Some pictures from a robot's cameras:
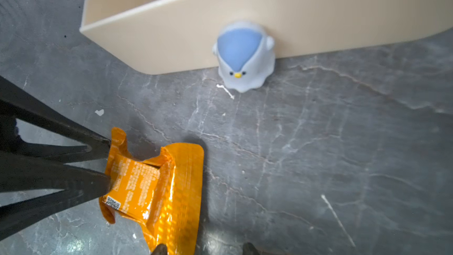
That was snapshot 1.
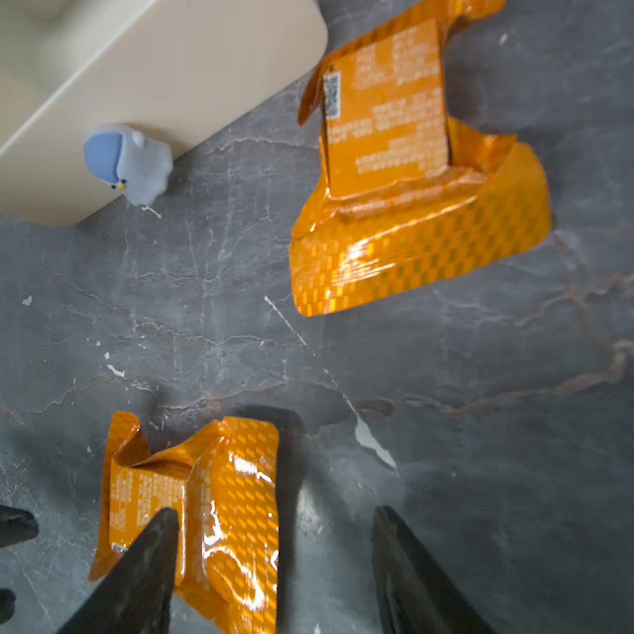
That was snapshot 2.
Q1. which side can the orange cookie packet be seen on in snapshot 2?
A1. right

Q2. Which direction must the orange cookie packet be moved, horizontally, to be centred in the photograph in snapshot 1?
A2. right

